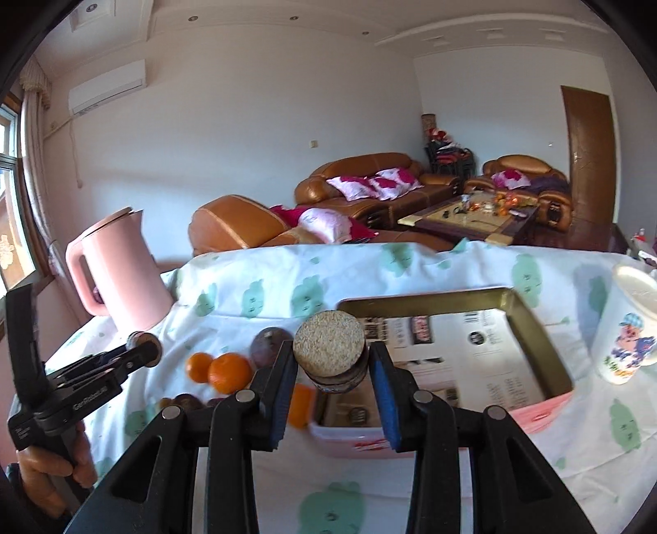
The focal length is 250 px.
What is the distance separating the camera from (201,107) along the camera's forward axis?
1734 mm

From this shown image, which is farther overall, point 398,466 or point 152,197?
point 152,197

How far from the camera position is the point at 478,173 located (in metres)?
3.390

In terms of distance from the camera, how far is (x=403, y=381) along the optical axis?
8.6 cm

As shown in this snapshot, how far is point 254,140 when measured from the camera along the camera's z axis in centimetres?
218.3

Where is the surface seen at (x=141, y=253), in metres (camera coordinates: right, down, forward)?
(-0.340, -0.053, 0.356)

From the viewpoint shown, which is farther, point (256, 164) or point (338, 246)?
point (256, 164)

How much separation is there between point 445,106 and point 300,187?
3101mm

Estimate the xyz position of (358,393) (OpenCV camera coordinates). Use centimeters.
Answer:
(2.4, 9.8, 21.0)

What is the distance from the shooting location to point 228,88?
181.6cm

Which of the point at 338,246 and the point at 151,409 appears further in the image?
the point at 338,246

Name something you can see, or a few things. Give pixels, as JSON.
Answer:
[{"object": "pink tin box", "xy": [534, 415]}, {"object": "white cartoon mug", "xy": [628, 329]}]

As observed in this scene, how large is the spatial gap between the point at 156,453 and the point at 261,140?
8.989 feet

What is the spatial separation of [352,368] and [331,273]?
224 mm

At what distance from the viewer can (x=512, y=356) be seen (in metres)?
0.196

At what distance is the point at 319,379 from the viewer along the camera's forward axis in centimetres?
10.6

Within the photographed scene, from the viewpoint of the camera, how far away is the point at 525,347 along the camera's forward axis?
0.197 m

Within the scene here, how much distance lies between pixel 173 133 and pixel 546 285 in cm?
262.1
